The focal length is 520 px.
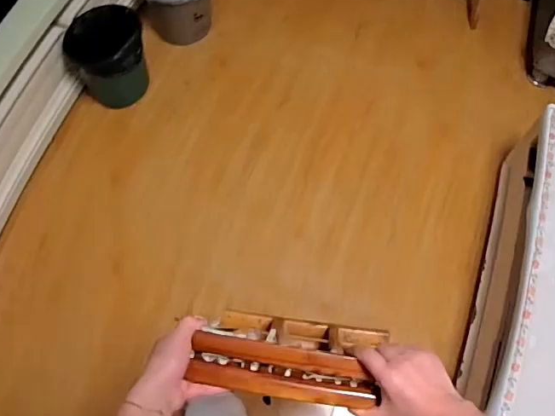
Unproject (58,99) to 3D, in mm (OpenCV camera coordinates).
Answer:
(-712, -352, 1564)

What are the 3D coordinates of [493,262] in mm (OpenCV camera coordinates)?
(599, 149, 1362)

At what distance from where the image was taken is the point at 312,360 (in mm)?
601

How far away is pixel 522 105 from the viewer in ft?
5.543

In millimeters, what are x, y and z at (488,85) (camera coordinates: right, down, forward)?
(743, -442, 1717)

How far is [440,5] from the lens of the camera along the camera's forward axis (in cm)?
181.2

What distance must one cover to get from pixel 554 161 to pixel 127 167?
122.4 cm

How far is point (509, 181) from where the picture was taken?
1477 millimetres

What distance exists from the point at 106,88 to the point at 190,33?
1.142 feet

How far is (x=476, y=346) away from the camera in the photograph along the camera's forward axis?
127.0cm

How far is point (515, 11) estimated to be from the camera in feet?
5.980

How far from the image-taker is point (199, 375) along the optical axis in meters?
0.601

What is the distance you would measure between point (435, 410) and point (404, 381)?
0.157ft

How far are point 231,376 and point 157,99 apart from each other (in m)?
1.268

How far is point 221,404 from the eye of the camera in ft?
3.835

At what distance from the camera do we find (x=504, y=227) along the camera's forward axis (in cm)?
138.5
